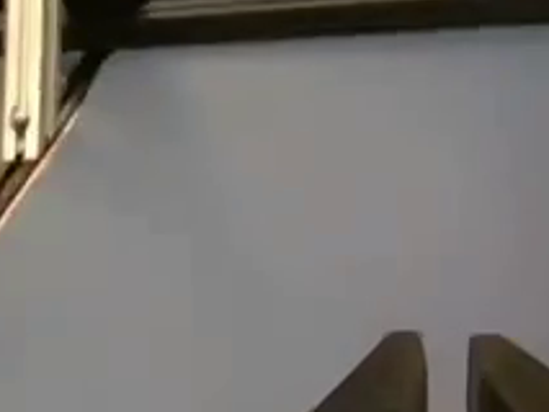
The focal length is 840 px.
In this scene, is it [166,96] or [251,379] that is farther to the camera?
[166,96]

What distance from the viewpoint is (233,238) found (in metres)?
0.381

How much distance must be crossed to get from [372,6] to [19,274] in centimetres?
24.7

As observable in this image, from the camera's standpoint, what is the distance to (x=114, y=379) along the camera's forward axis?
1.082ft

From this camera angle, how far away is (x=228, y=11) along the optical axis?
0.520m

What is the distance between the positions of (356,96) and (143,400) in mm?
210

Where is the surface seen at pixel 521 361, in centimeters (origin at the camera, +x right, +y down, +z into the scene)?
(2.8, 1.8, 9.2)

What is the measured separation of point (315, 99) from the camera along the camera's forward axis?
45.9 cm

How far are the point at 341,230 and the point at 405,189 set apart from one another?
1.49 inches

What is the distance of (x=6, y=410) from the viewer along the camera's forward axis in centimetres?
33.0

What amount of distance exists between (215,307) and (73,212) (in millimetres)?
114

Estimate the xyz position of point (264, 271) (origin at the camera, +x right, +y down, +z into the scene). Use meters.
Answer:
(-0.003, 0.028, 0.357)

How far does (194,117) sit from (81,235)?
10.0 centimetres

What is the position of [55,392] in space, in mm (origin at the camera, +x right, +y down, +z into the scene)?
(-84, 73, 332)

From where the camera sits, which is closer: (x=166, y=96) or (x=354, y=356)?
(x=354, y=356)

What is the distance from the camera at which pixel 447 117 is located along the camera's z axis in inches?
16.43

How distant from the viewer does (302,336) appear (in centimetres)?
32.2

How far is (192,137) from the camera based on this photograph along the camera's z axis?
0.453 metres

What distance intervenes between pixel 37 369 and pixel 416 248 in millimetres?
161

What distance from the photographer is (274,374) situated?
31.0 centimetres
